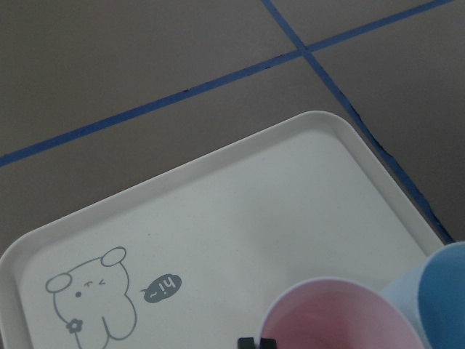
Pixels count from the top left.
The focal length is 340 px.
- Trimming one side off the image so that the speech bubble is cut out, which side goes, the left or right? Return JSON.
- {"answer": "left"}
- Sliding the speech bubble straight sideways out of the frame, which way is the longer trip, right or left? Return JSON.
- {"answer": "right"}
